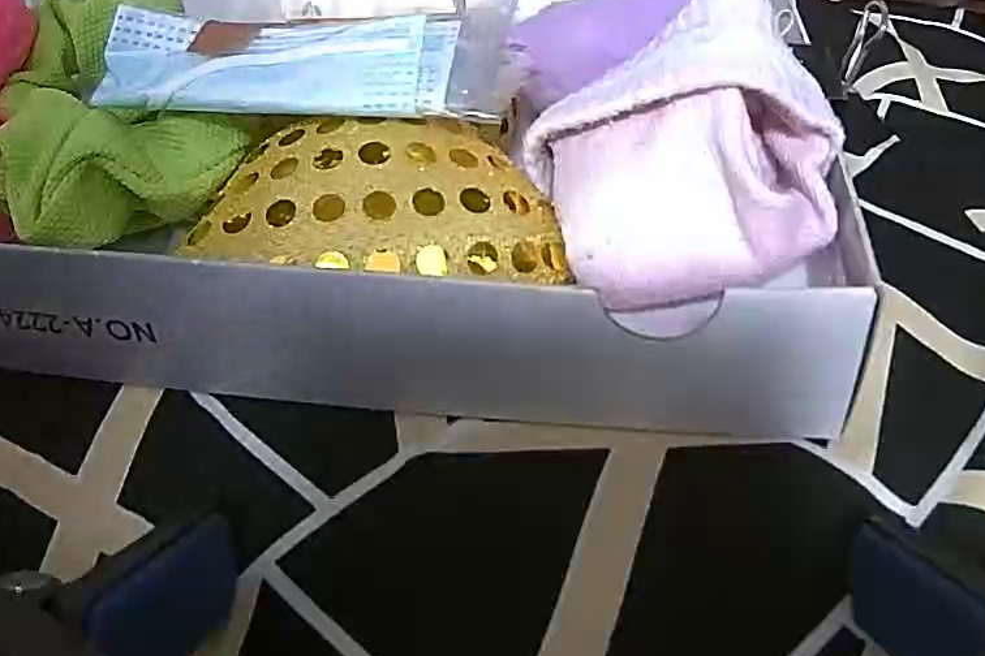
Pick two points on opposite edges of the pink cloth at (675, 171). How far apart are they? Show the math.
True span: about 5.9 cm
Endpoints: (565, 239), (818, 85)
Span in pixels = sqrt((818 - 565)^2 + (239 - 85)^2) = 296 px
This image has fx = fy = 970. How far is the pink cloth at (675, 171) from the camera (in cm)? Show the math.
Depth = focal length * true span / span in pixels = 970 * 5.9 / 296 = 19.3 cm
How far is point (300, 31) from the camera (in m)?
0.195
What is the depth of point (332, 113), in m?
0.187
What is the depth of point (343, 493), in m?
0.165
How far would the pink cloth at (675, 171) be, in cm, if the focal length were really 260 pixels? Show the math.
Depth = focal length * true span / span in pixels = 260 * 5.9 / 296 = 5.2 cm
